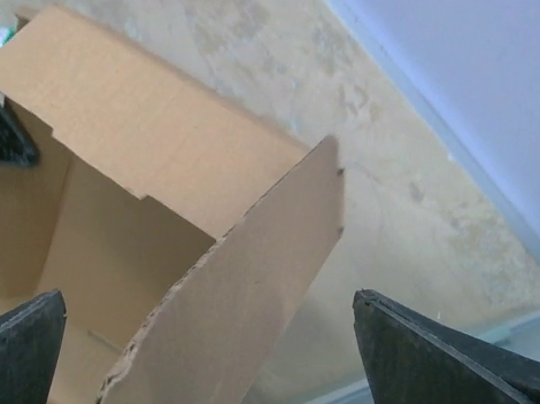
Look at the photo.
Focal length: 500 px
the cardboard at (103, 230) z-depth: 15.7 inches
lateral correction for the cardboard: Left
